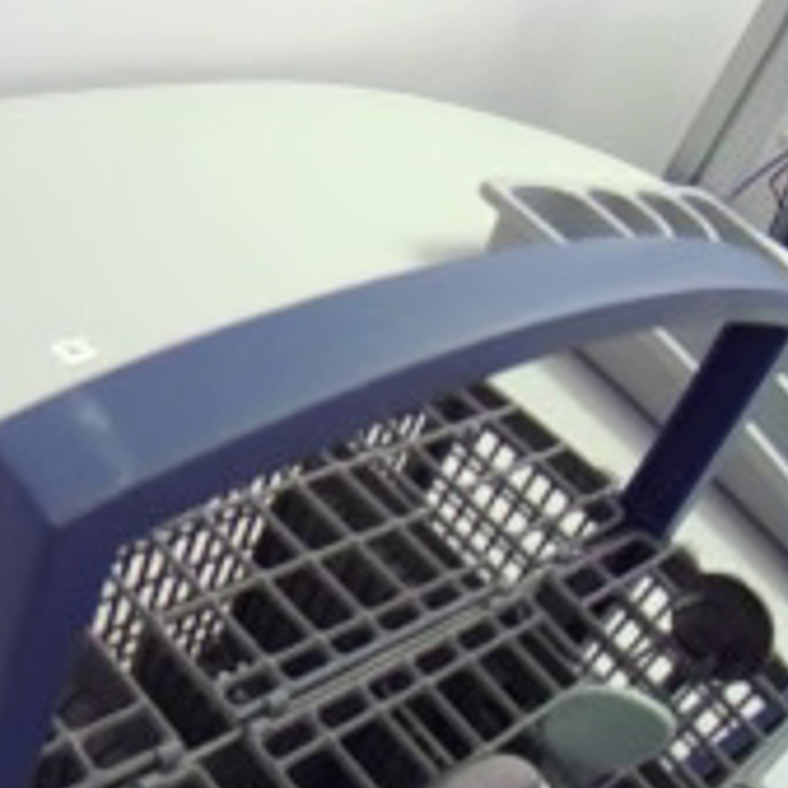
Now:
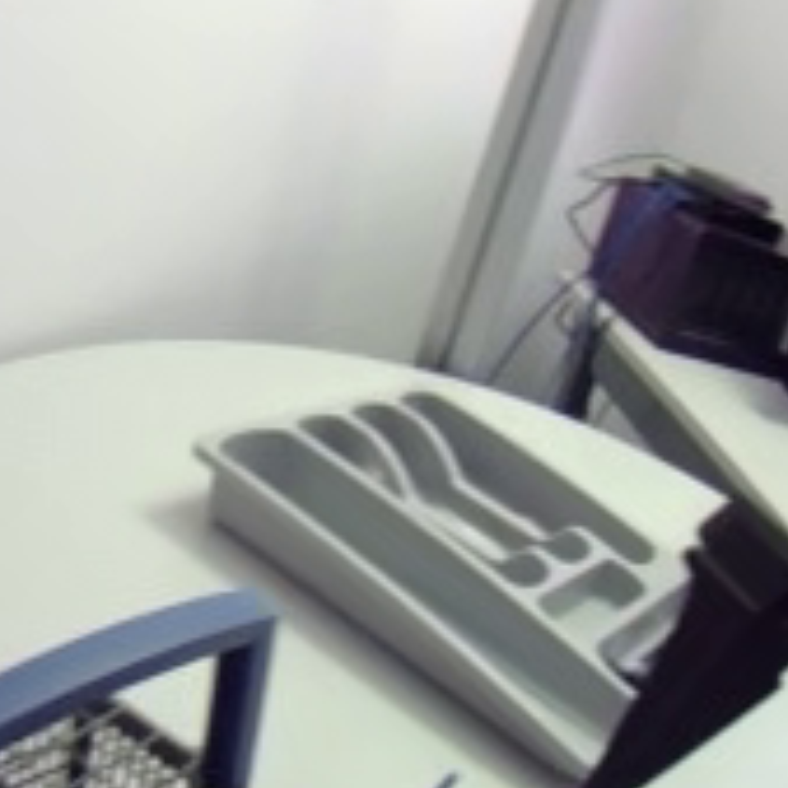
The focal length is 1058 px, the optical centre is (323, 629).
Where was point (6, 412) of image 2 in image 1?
[250, 126]
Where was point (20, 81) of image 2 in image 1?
out of view
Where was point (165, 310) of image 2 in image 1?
[410, 68]
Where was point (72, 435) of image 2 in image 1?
[324, 162]
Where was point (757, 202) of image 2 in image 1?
out of view
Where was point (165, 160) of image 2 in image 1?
out of view
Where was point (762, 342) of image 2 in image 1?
out of view
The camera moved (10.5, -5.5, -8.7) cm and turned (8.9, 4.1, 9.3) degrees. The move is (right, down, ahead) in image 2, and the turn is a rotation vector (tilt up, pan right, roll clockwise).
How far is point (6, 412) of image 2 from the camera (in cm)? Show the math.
Match in image 1: (250, 126)
Lens distortion: too large to triangulate
Depth ≈ 81.4 cm
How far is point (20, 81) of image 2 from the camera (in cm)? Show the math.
Match in image 1: out of view, so can't triangulate
Depth ≈ 73.9 cm
